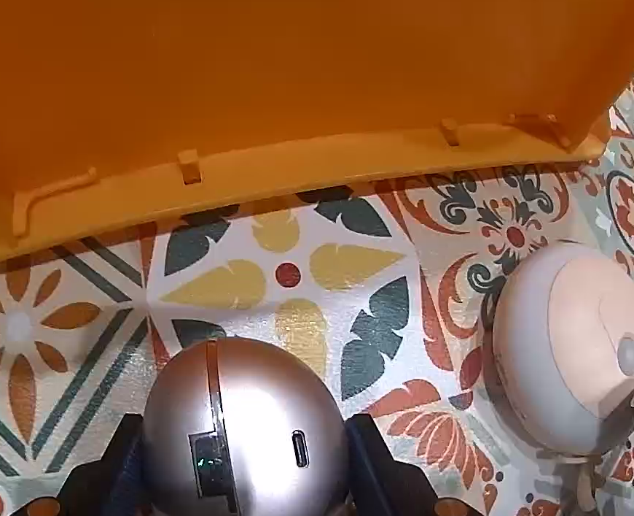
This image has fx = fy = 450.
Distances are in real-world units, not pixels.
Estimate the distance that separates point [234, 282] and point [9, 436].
3.5 inches.

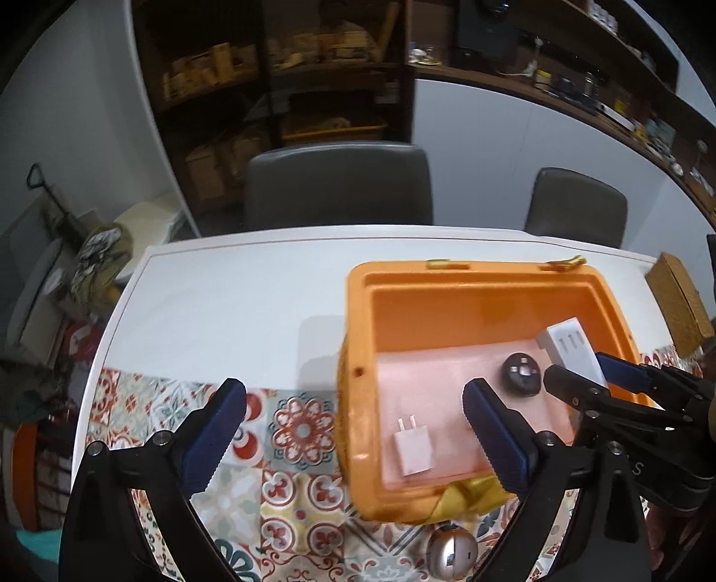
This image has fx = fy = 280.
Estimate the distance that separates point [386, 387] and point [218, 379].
8.5 inches.

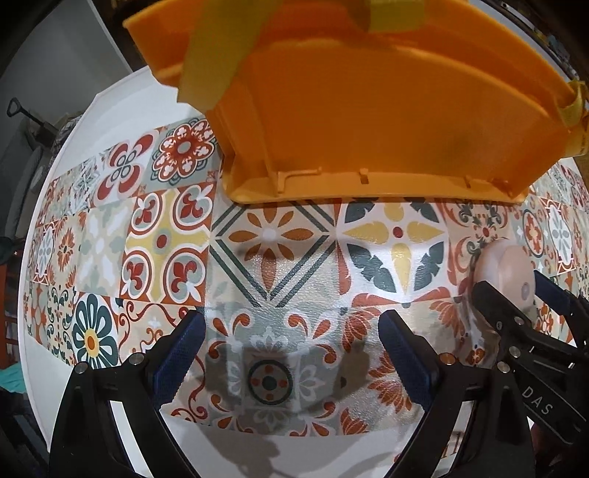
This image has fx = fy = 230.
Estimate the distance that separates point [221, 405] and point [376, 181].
7.5 inches.

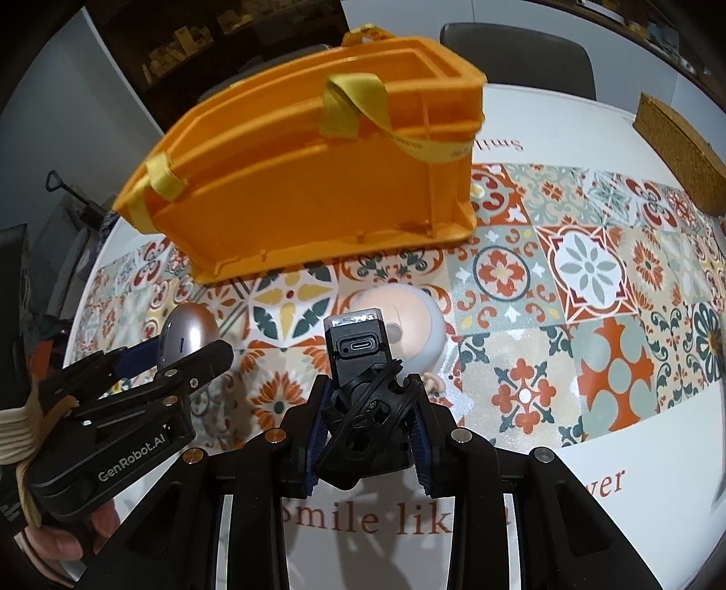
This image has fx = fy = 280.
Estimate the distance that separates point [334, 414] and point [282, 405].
5.0 inches.

